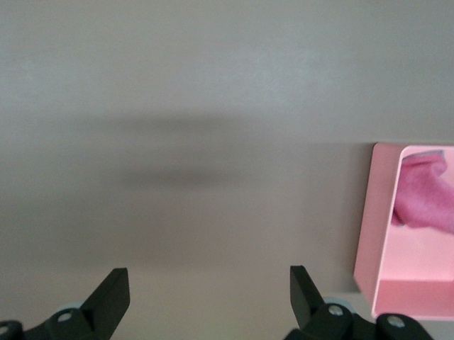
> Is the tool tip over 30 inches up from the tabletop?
no
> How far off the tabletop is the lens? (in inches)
~20.4 inches
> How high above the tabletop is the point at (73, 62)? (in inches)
~0.0 inches
